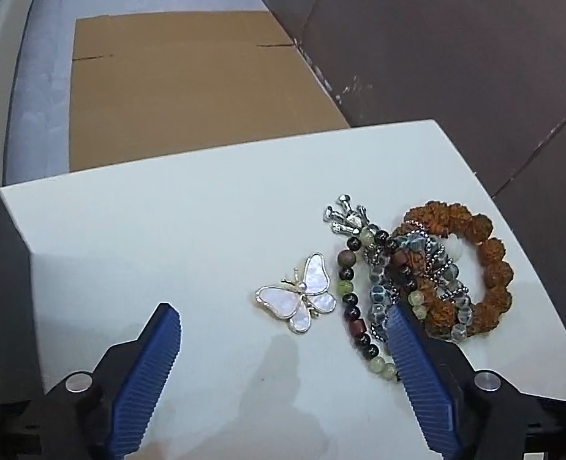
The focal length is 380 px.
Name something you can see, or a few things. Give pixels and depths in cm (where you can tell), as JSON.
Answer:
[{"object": "pearl butterfly brooch", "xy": [296, 292], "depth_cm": 19.0}, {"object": "white table", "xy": [269, 432], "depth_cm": 15.3}, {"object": "dark panelled wall", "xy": [495, 3], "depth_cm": 50.9}, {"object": "mixed dark bead strand", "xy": [353, 310]}, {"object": "black box", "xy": [8, 260], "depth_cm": 12.2}, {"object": "brown bead bracelet", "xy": [486, 272]}]

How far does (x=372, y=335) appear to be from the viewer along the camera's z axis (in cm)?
18.9

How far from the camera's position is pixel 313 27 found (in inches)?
40.05

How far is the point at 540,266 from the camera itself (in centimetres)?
56.2

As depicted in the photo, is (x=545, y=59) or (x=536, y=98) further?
(x=536, y=98)

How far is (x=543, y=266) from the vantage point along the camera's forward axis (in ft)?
1.828

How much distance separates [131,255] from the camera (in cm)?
17.7

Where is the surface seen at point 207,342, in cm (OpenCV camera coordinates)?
(-3.5, 5.2, 16.7)

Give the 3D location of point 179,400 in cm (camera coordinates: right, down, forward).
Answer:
(-4.5, 7.5, 15.0)

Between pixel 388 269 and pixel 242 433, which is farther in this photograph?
pixel 388 269

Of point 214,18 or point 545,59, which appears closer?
point 545,59

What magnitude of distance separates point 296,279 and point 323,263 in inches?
0.67

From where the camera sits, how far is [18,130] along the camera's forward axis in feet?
2.302

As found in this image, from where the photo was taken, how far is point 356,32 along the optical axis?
0.866 metres

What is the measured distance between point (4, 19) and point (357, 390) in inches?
34.43

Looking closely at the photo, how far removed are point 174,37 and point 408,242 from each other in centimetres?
108.0

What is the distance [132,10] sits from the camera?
1.045m

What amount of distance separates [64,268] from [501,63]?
0.704m
